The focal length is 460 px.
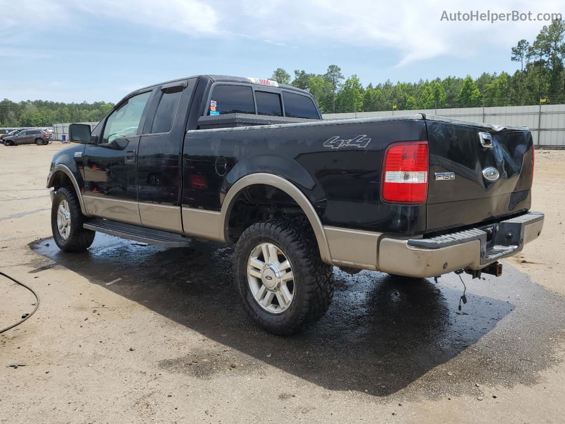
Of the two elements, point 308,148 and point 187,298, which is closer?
point 308,148

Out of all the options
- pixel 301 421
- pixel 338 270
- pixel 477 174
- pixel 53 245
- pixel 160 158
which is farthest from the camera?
pixel 53 245

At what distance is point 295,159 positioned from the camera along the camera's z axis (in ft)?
10.8

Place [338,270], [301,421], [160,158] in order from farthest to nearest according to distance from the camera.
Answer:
[338,270] → [160,158] → [301,421]

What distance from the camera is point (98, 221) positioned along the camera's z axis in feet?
18.9

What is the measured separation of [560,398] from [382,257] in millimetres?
1319

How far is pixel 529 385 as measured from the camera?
2864 millimetres

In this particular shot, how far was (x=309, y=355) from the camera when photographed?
3.30m

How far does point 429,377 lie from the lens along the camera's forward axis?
9.78 ft

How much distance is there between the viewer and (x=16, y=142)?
43.9 metres

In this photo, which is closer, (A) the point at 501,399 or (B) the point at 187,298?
(A) the point at 501,399

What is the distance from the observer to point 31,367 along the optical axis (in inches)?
124

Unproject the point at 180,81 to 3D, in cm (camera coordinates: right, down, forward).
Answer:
(-102, -131, 461)

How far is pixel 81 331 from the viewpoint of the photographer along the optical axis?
12.3ft

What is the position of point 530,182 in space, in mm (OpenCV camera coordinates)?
(2199, -262, 4035)

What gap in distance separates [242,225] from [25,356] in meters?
1.94

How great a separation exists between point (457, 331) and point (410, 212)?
1484mm

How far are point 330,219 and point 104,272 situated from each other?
3.35m

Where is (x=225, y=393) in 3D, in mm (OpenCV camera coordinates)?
(-347, 1101, 2802)

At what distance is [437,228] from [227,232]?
1789mm

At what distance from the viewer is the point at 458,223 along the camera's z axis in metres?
3.10

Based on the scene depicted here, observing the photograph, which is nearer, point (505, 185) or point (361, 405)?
point (361, 405)

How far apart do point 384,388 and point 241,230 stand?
6.30 feet
